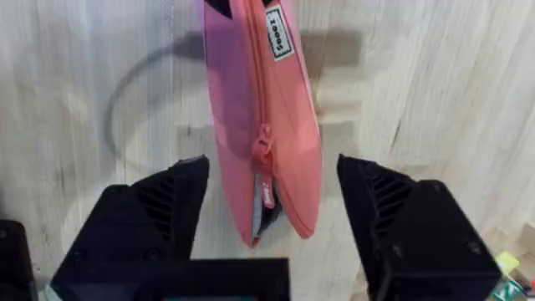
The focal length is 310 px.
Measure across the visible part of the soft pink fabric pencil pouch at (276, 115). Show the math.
Real size ~ 8.5 cm
Edge pixels: (214, 125), (313, 110)
Apparent size = sqrt((313 - 214)**2 + (125 - 110)**2) = 100 px
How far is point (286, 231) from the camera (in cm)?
35.1
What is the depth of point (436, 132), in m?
0.320
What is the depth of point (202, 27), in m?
0.269
